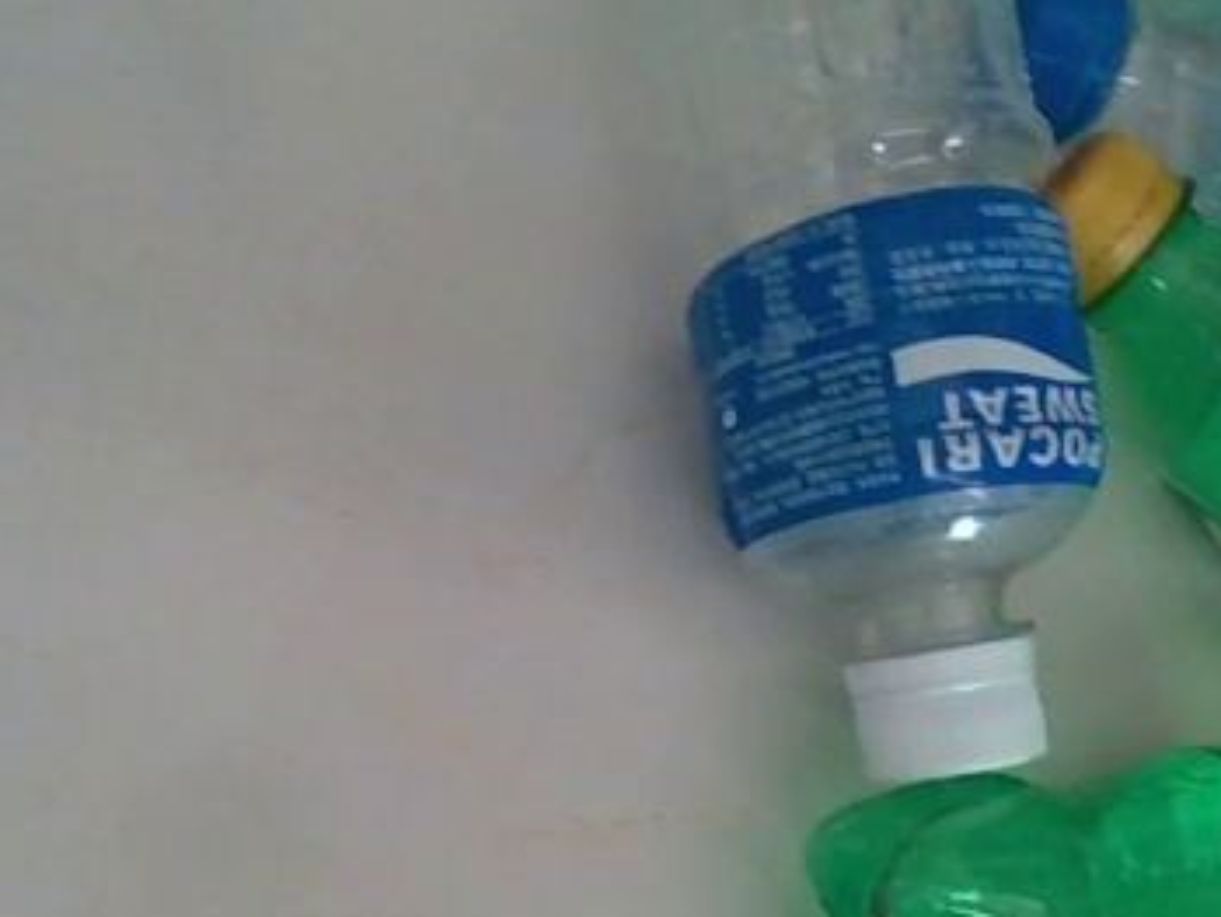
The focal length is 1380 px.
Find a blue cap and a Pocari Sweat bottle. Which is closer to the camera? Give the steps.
Blue cap: at (1076, 8), depth: about 23.7 cm
Pocari Sweat bottle: at (887, 339), depth: about 20.3 cm
Compare the depths: 20.3 < 23.7
Closer: Pocari Sweat bottle
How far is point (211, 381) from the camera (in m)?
0.23
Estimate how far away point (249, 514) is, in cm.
23.4
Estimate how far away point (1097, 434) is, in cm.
21.5
